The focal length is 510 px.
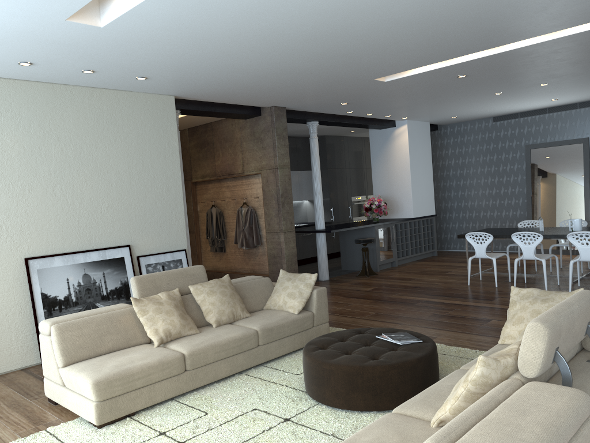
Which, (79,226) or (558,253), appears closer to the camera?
(79,226)

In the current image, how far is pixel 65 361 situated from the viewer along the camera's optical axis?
396cm

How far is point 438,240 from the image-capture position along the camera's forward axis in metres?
12.4

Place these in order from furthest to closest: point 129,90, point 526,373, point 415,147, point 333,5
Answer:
point 415,147
point 129,90
point 333,5
point 526,373

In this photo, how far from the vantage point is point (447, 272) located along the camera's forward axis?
921 cm

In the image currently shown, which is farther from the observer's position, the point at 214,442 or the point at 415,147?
the point at 415,147

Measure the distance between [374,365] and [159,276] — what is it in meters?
2.28

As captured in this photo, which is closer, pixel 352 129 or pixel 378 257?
pixel 378 257

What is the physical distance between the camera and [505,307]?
6320 mm

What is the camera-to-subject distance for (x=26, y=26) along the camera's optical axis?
3.87 metres

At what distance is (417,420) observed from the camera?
102 inches

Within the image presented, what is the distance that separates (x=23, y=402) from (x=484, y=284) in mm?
6326

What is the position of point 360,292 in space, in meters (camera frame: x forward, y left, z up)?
(7.96, -1.03, -1.11)

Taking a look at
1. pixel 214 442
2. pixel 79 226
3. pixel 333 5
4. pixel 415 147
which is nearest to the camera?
pixel 214 442

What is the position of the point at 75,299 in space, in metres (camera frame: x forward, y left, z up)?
(5.59, 2.41, -0.85)

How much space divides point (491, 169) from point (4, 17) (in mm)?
10086

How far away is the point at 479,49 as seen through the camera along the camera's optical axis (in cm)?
552

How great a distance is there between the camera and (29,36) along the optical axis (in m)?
4.10

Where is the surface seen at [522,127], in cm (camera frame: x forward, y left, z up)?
(1086, -483, 199)

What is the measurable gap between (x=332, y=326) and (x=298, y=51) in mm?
3123

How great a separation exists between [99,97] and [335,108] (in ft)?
13.2

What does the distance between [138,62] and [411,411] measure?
408 centimetres

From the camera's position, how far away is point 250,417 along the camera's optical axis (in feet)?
11.9
